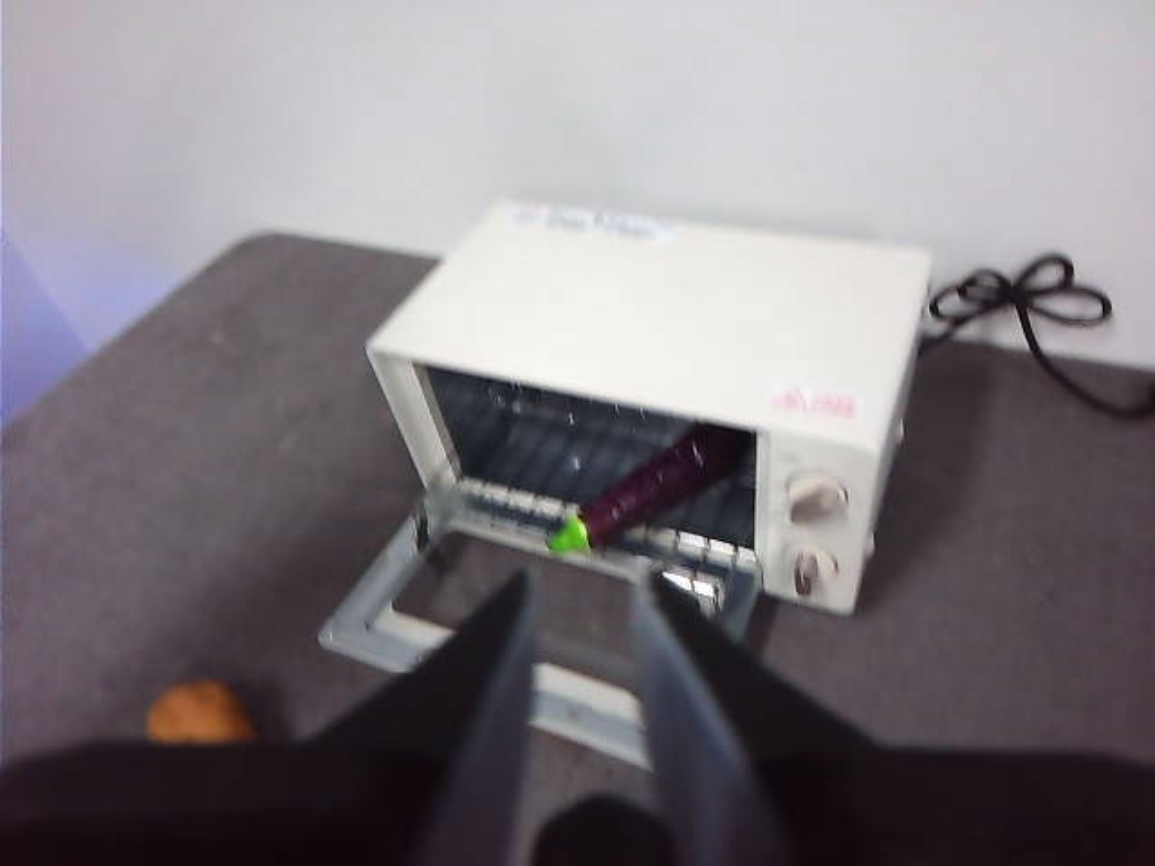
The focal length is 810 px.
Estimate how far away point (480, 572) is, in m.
0.677
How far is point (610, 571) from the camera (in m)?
0.655
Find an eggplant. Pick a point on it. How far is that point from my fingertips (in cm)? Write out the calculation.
Where the fingertips would meet: pixel (591, 587), depth ≈ 13.4 cm
Eggplant: pixel (711, 450), depth ≈ 57.6 cm
Forward = object depth − fingertip depth = 57.6 − 13.4 = 44.2 cm
Right of the fingertips ≈ 8.5 cm
Down from the fingertips ≈ -1.2 cm
Total distance = √(forward² + right² + down²) = √(44.2² + 8.5² + (-1.2)²) = 45.0 cm
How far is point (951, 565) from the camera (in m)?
0.631
